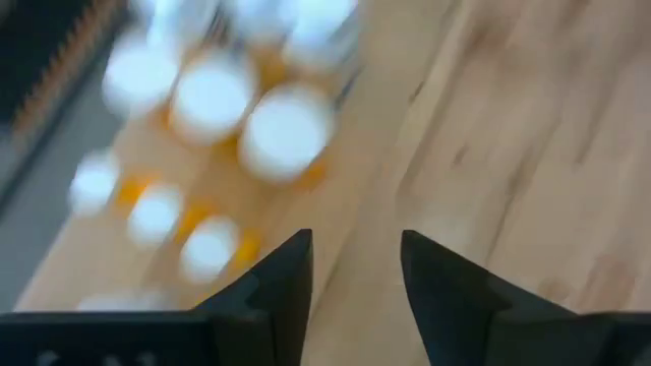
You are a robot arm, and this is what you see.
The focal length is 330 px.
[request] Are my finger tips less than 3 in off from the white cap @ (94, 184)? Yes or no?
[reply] No
